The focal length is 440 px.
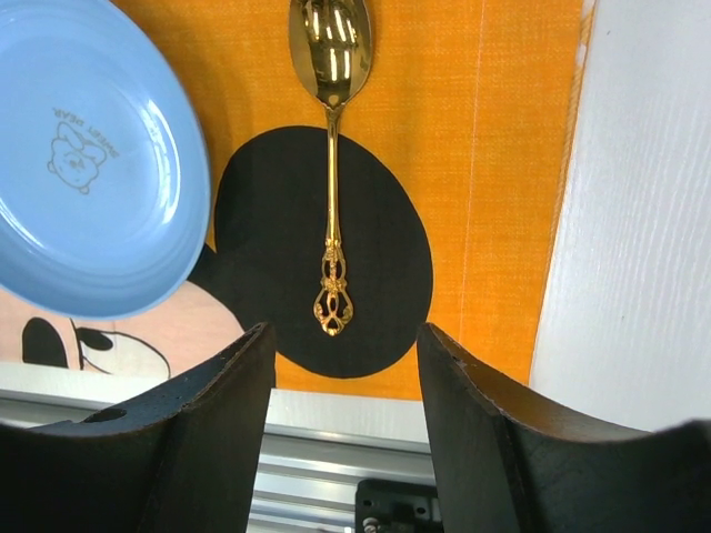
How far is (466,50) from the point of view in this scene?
0.22m

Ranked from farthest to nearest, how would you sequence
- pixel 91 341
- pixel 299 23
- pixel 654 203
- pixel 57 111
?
pixel 91 341
pixel 57 111
pixel 654 203
pixel 299 23

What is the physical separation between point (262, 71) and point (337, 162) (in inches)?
2.49

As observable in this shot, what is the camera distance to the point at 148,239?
27.9cm

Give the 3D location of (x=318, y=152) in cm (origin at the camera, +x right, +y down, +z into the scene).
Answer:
(-2.1, -6.7, 24.7)

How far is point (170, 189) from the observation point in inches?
10.35

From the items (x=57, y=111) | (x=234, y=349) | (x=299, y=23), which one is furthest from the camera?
(x=57, y=111)

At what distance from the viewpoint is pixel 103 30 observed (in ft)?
0.74

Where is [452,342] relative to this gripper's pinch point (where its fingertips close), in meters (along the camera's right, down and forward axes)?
(0.031, 0.000, -0.028)

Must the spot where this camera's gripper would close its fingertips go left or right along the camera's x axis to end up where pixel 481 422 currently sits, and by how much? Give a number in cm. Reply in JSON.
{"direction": "right", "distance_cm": 2.7}

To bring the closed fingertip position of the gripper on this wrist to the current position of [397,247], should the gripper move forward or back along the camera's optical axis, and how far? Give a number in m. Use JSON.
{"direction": "forward", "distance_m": 0.111}

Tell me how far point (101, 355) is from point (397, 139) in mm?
269

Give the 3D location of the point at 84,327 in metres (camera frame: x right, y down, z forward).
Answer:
(-0.200, 0.042, 0.319)

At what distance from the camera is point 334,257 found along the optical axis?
26.6cm

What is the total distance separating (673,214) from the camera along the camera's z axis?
0.23 metres

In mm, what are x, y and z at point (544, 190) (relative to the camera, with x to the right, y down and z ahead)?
(103, -43, 235)

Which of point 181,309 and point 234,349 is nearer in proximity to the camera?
point 234,349

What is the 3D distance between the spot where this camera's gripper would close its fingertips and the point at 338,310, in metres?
0.13

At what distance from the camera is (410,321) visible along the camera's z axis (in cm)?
27.6

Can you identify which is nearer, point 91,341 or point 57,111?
point 57,111

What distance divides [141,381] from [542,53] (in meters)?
0.34

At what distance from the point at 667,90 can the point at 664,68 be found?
1.1cm

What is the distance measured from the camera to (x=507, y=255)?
25.1 cm

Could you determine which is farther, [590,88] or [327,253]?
[327,253]

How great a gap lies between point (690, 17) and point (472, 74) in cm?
10.0

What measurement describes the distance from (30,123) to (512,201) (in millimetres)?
291

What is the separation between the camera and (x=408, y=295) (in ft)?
0.89
